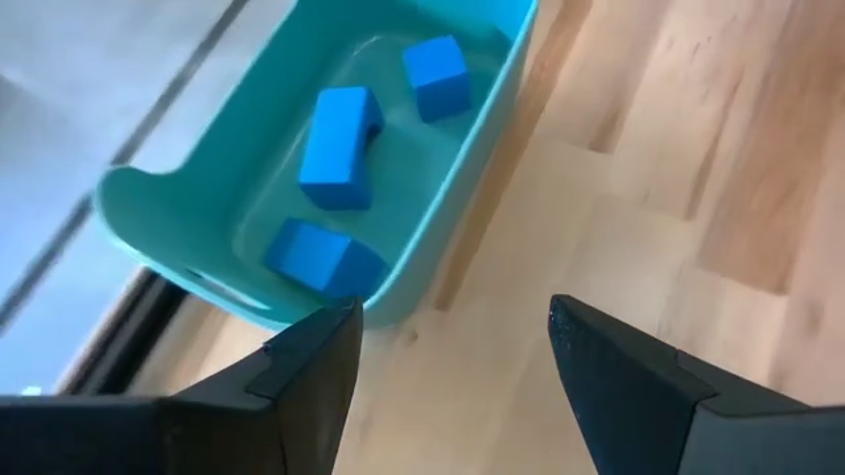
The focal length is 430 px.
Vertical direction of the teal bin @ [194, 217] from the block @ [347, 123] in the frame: down
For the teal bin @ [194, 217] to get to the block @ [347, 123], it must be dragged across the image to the right.
